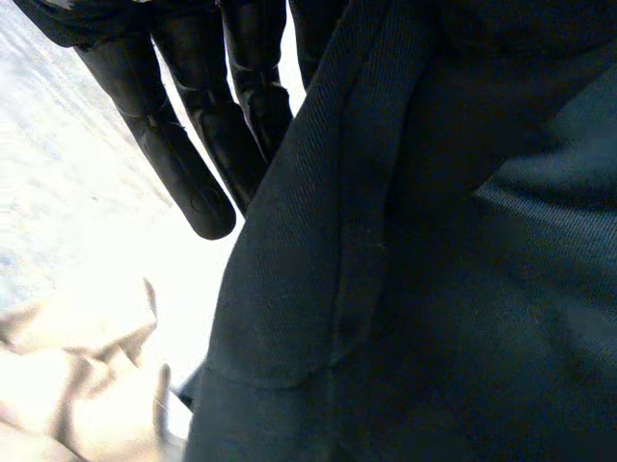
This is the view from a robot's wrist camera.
Depth of pixel 180,366 from the viewer? I need it in millimetres. Answer: 265 mm
What's the distance to pixel 129,411 from the camera position? I need it in millimetres. Answer: 222 mm
what's the real distance pixel 129,411 to pixel 75,416
I need it in millimetres. Answer: 36 mm
Using depth, how far is pixel 52,289 from pixel 156,142? I need it in millimetres. Answer: 503 mm
Which is the more distant of pixel 26,286 and pixel 174,350? Answer: pixel 26,286
